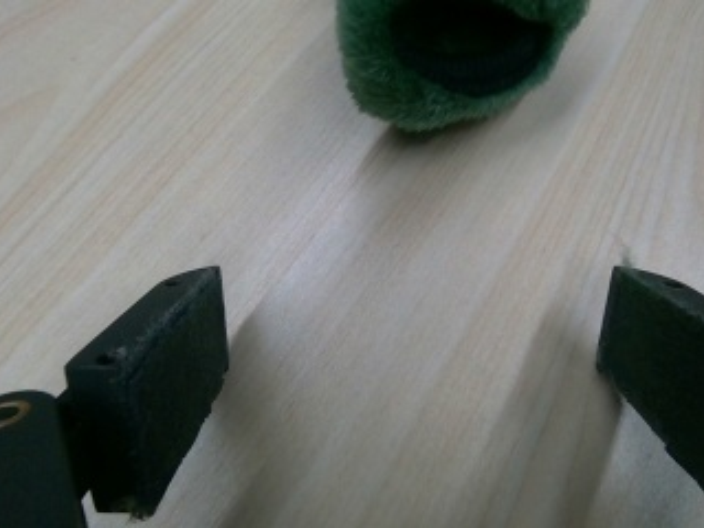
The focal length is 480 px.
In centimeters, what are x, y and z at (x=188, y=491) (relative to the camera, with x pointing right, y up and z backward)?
(-3.3, -4.5, -9.6)

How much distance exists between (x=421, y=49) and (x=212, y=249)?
65 millimetres

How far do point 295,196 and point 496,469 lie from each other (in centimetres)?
7.7

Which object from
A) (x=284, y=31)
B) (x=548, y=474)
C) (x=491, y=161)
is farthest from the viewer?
(x=284, y=31)

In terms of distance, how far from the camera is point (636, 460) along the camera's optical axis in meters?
0.093

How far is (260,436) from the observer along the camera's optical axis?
9.9cm

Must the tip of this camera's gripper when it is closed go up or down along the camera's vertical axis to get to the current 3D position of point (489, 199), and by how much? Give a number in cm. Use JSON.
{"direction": "up", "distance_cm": 2.4}

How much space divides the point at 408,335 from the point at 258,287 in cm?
3.6

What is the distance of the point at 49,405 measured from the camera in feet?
0.194

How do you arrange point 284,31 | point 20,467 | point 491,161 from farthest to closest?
1. point 284,31
2. point 491,161
3. point 20,467

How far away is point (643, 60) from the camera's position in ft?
0.431

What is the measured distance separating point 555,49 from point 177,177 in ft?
0.319

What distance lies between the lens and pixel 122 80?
0.137m

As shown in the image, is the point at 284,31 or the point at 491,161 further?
the point at 284,31

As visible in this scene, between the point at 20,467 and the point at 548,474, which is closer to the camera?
the point at 20,467

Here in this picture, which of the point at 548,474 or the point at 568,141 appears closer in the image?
the point at 548,474

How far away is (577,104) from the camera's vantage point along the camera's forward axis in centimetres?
12.7

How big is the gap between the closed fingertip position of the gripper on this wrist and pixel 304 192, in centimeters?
3.7

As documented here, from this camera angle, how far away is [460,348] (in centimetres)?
10.4

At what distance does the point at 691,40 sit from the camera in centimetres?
13.3

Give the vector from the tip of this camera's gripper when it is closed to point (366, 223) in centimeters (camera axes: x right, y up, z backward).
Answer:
(-1.1, 1.7, -0.3)

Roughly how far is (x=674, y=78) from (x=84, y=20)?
173mm

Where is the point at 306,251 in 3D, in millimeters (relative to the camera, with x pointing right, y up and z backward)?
(-11, 3, -114)

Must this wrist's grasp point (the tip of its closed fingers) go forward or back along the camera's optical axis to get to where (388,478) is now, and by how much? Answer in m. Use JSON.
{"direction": "back", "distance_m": 0.018}

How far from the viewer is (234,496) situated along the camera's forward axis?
9.5 cm

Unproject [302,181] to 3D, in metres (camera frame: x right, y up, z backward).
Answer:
(-0.012, 0.021, -0.122)

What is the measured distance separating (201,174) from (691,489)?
0.130m
